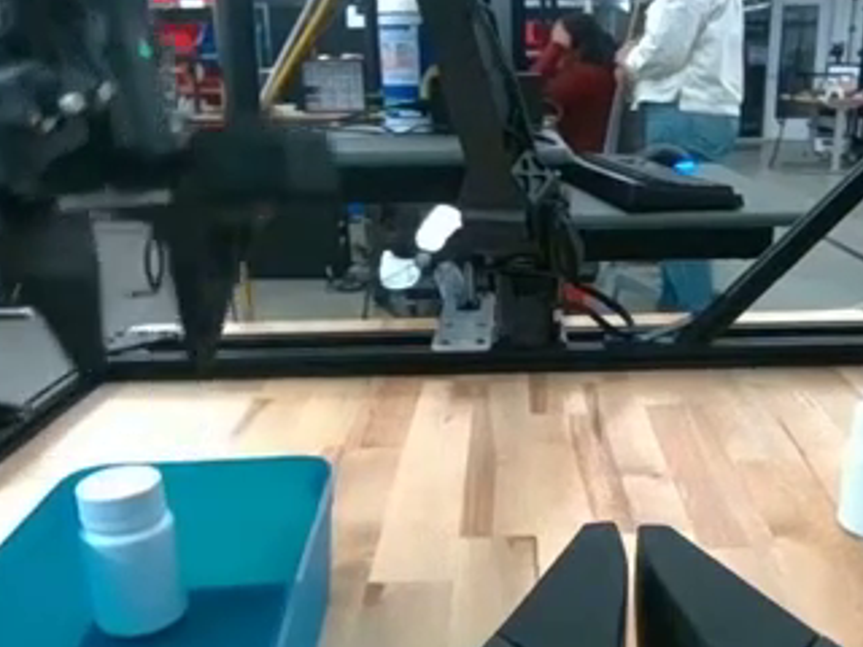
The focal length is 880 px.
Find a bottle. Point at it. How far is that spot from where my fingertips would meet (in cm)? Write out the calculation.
Where the fingertips would meet: at (631, 563), depth: about 11.0 cm
Bottle: at (138, 594), depth: about 40.0 cm
Forward = object depth - fingertip depth = 40.0 - 11.0 = 29.0 cm
Right of the fingertips: about -19.9 cm
Down from the fingertips: about 6.5 cm
Straight-line distance = sqrt(forward^2 + right^2 + down^2) = sqrt(29.0^2 + (-19.9)^2 + 6.5^2) = 35.8 cm
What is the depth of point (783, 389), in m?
0.719
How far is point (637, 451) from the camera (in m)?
0.619
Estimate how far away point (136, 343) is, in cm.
79.5
